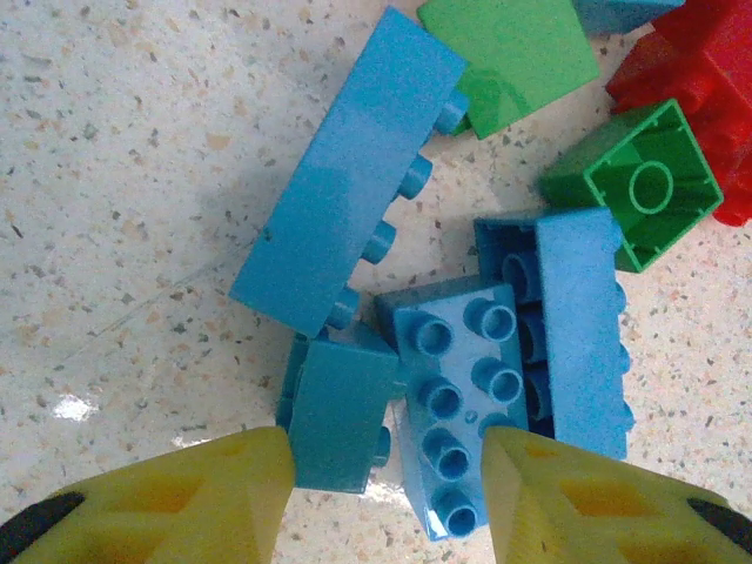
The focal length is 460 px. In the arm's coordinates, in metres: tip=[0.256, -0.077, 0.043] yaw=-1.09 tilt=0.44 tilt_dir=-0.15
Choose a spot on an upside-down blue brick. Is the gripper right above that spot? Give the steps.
Upside-down blue brick: at (564, 329)
Going straight down, the gripper lands at: (378, 442)
Error right in the picture ≈ 0.044 m
Error up in the picture ≈ 0.021 m
Picture right, in the arm's axes = (cos(yaw), sin(yaw)) = (cos(-1.09), sin(-1.09)) = (0.462, -0.887)
Picture up, in the arm's axes = (-sin(yaw), cos(yaw)) = (0.887, 0.462)
Move = error right × picture right + error up × picture up = 0.044 × (0.462, -0.887) + 0.021 × (0.887, 0.462) = (0.039, -0.029) m
New position = tip + move = (0.256, -0.077) + (0.039, -0.029) = (0.295, -0.106) m
Length of the move = √(0.039² + (-0.029)²) = 0.049 m
Lined up (within 0.02 m)? 0.049 ≥ 0.02, so no
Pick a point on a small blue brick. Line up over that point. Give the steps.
Small blue brick: at (341, 411)
Going straight down, the gripper lands at: (378, 442)
Error right in the picture ≈ -0.008 m
Error up in the picture ≈ 0.008 m
Picture right, in the arm's axes = (cos(yaw), sin(yaw)) = (cos(-1.09), sin(-1.09)) = (0.462, -0.887)
Picture up, in the arm's axes = (-sin(yaw), cos(yaw)) = (0.887, 0.462)
Move = error right × picture right + error up × picture up = -0.008 × (0.462, -0.887) + 0.008 × (0.887, 0.462) = (0.003, 0.011) m
New position = tip + move = (0.256, -0.077) + (0.003, 0.011) = (0.259, -0.066) m
Length of the move = √(0.003² + 0.011²) = 0.011 m
Already lined up (within 0.02 m)? 0.011 < 0.02, so yes
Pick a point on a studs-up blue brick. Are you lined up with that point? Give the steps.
Studs-up blue brick: at (452, 411)
Going straight down, the gripper lands at: (378, 442)
Error right in the picture ≈ 0.019 m
Error up in the picture ≈ 0.002 m
Picture right, in the arm's axes = (cos(yaw), sin(yaw)) = (cos(-1.09), sin(-1.09)) = (0.462, -0.887)
Picture up, in the arm's axes = (-sin(yaw), cos(yaw)) = (0.887, 0.462)
Move = error right × picture right + error up × picture up = 0.019 × (0.462, -0.887) + 0.002 × (0.887, 0.462) = (0.011, -0.016) m
New position = tip + move = (0.256, -0.077) + (0.011, -0.016) = (0.267, -0.093) m
Length of the move = √(0.011² + (-0.016)²) = 0.019 m
Lined up (within 0.02 m)? 0.019 < 0.02, so yes
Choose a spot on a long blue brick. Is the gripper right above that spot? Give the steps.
Long blue brick: at (347, 194)
Going straight down, the gripper lands at: (378, 442)
Error right in the picture ≈ -0.007 m
Error up in the picture ≈ 0.051 m
Picture right, in the arm's axes = (cos(yaw), sin(yaw)) = (cos(-1.09), sin(-1.09)) = (0.462, -0.887)
Picture up, in the arm's axes = (-sin(yaw), cos(yaw)) = (0.887, 0.462)
Move = error right × picture right + error up × picture up = -0.007 × (0.462, -0.887) + 0.051 × (0.887, 0.462) = (0.042, 0.030) m
New position = tip + move = (0.256, -0.077) + (0.042, 0.030) = (0.298, -0.047) m
Length of the move = √(0.042² + 0.030²) = 0.052 m
Lined up (within 0.02 m)? 0.052 ≥ 0.02, so no
